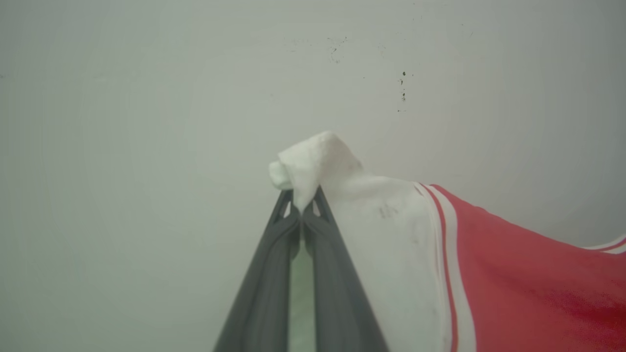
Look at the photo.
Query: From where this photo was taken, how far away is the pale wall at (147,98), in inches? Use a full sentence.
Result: From the viewpoint of this photo, the pale wall at (147,98) is 12.8 inches away.
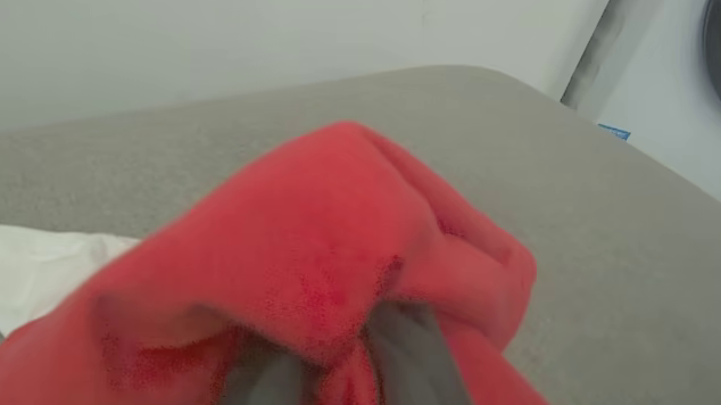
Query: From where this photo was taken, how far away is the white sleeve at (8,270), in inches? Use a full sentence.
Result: From the viewpoint of this photo, the white sleeve at (8,270) is 9.3 inches away.
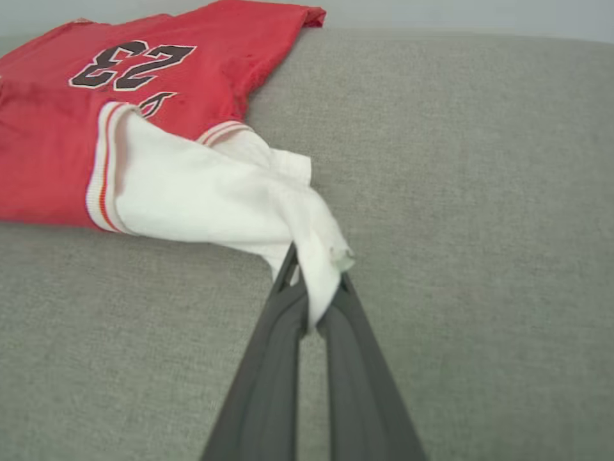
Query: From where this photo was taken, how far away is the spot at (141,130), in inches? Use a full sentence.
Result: From the viewpoint of this photo, the spot at (141,130) is 6.5 inches away.
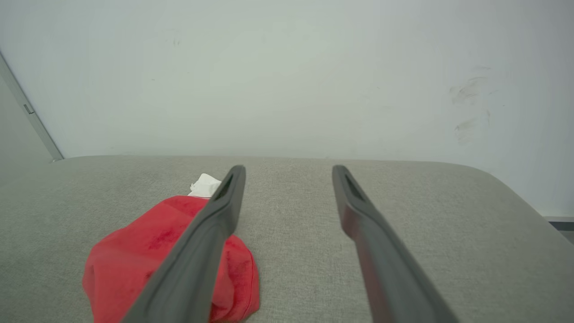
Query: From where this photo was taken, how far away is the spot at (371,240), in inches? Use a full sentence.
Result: From the viewpoint of this photo, the spot at (371,240) is 2.8 inches away.
